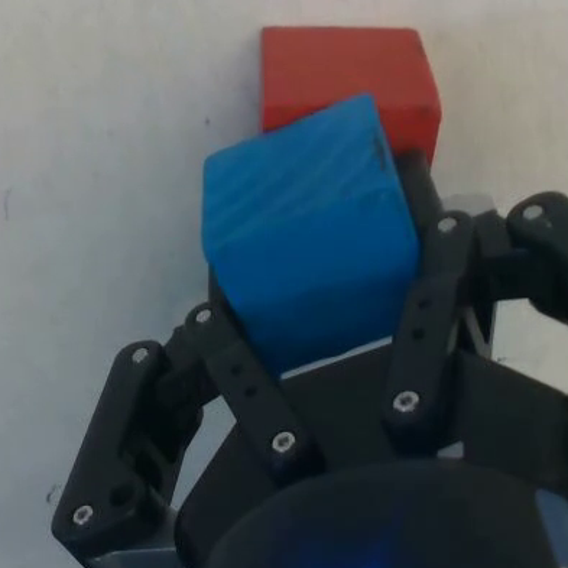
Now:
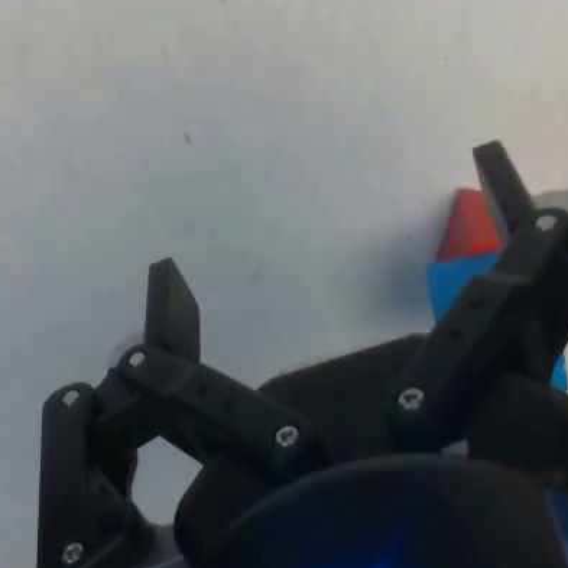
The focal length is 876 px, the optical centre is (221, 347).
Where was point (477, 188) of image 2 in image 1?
[289, 22]
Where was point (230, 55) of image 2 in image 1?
out of view
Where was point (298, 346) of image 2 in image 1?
[104, 304]
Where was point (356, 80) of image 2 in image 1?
out of view
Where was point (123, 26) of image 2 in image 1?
out of view
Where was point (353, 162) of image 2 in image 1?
[86, 8]
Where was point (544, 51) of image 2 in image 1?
out of view
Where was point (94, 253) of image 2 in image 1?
out of view
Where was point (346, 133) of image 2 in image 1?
out of view
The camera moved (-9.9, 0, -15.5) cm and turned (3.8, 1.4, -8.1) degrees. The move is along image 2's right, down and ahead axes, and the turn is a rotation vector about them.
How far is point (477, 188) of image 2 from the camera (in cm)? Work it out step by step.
Same point in image 1: (289, 22)
Lens distortion: small
Corrected for the turn = (289, 22) rotated by (-3.8, -1.4, 8.1) degrees = (306, 98)
Parallax in x = 306 - 477 = -171 px
Pixels from centre = 306 - 221 = 85 px
Depth = (focal length · move right - pixels from centre · move ahead) / parallax = (876 · (-9.9) - 85 · (-15.5)) / (-171) = (-8672.4 - (-1317.5)) / (-171) = -7354.9 / (-171) = 43.0 cm
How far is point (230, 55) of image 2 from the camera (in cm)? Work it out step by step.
Same point in image 1: out of view, so can't triangulate
Estimated depth ≈ 40.6 cm
